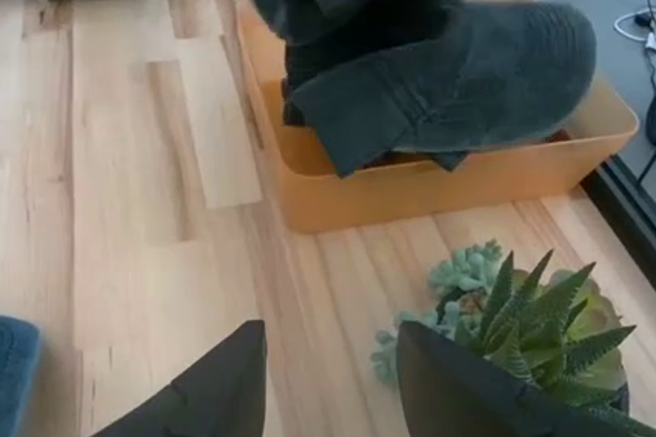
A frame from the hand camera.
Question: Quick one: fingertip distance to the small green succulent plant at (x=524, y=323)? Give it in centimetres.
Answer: Estimated at 12.2 centimetres.

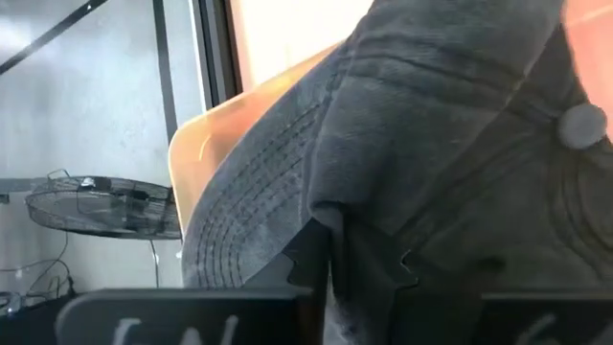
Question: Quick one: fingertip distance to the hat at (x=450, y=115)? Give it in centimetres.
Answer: Estimated at 5.3 centimetres.

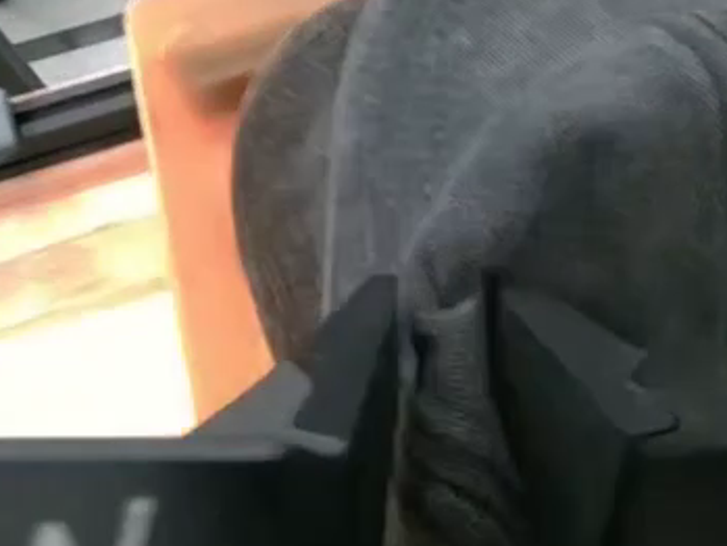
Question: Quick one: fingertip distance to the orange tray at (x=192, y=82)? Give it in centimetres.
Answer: Estimated at 15.1 centimetres.

